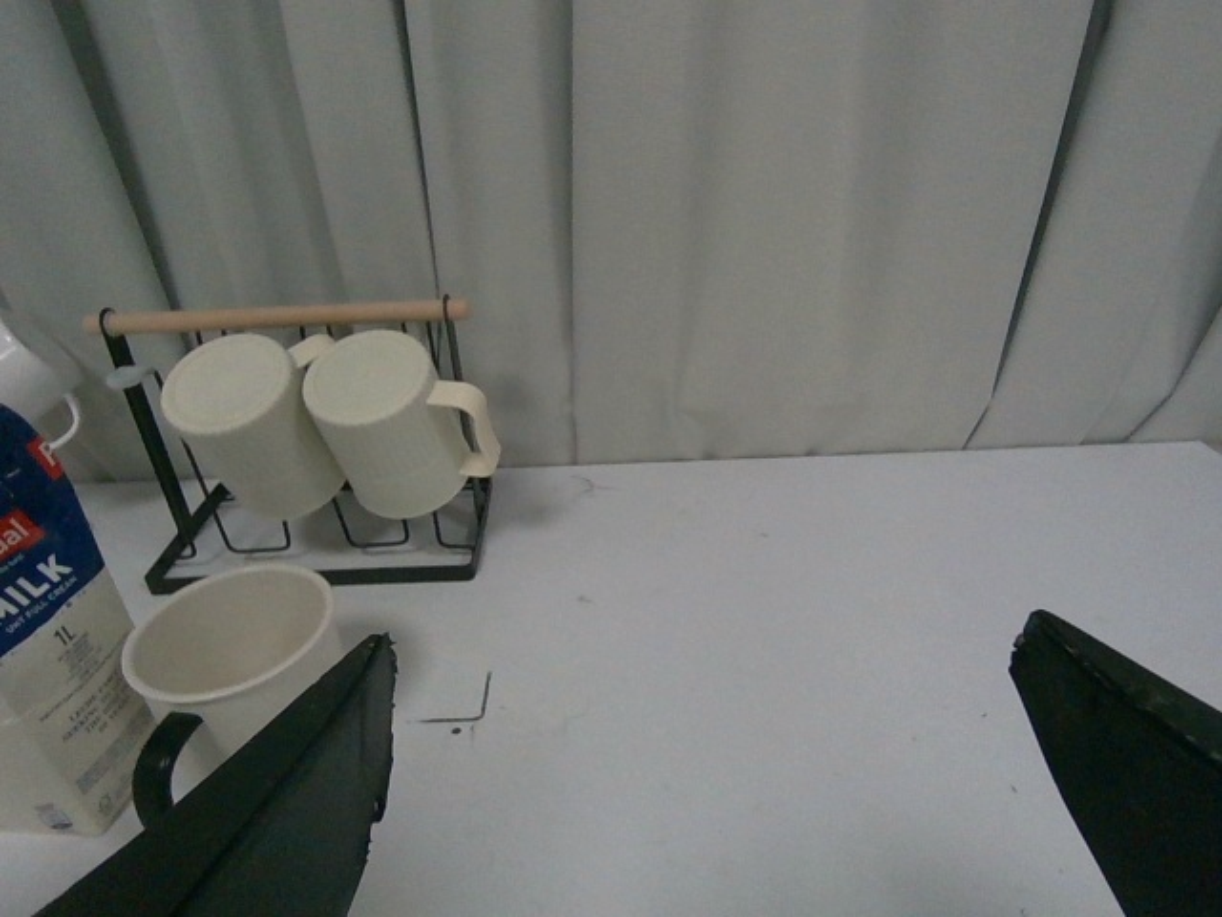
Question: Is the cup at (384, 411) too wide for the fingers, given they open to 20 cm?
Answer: No

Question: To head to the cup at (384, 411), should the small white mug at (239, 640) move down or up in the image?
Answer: Up

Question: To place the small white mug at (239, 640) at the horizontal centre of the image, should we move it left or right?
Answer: Right

